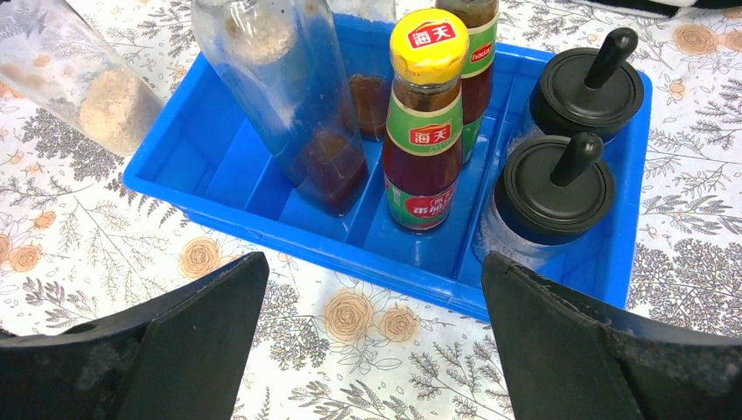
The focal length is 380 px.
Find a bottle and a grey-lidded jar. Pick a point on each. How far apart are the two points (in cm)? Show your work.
Bottle: pixel (429, 44), depth ≈ 15.4 cm
Grey-lidded jar: pixel (552, 196), depth ≈ 20.8 cm
Offset in the image plane ≈ 9.6 cm
Depth offset = 20.8 - 15.4 = 5.4 cm
Total distance = √(offset in the image plane² + depth offset²) = √(9.6² + 5.4²) = 11.0 cm
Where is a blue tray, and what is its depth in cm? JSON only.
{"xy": [202, 165], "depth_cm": 34.3}
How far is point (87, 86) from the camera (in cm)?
28.2
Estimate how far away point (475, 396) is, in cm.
28.0
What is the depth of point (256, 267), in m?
0.139
